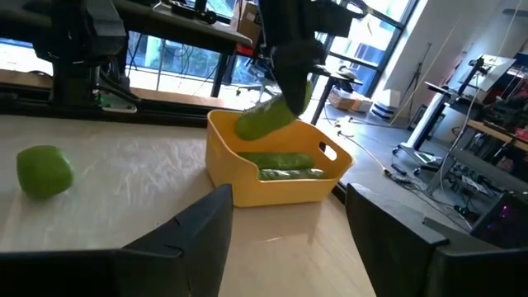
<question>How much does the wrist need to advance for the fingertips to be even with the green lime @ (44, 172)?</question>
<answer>I'd say 13.1 cm.</answer>
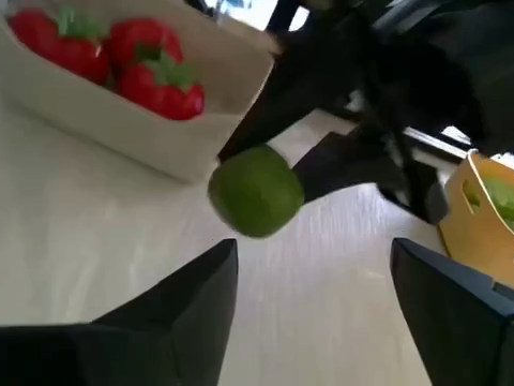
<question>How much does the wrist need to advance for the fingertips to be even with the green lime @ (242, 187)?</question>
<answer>I'd say 4.1 cm.</answer>
